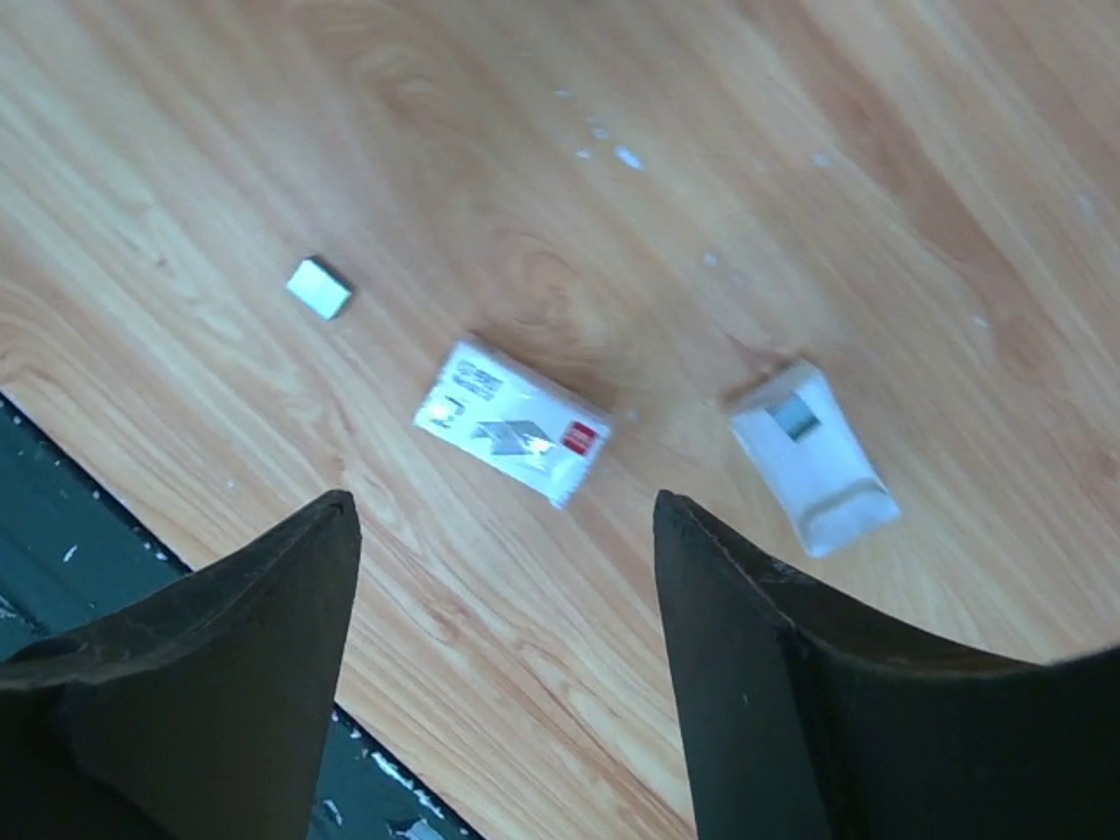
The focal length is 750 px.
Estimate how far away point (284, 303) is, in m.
0.243
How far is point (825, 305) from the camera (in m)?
0.225
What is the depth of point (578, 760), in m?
0.287
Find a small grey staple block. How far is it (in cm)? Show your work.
Pixel: (319, 289)
Edge pixels: (296, 269), (342, 307)
Apparent size = sqrt((342 - 296)^2 + (307 - 269)^2) = 60 px
Real size: about 1.8 cm
Distance from the camera = focal length * real size / apparent size = 750 * 1.8 / 60 = 22.5 cm
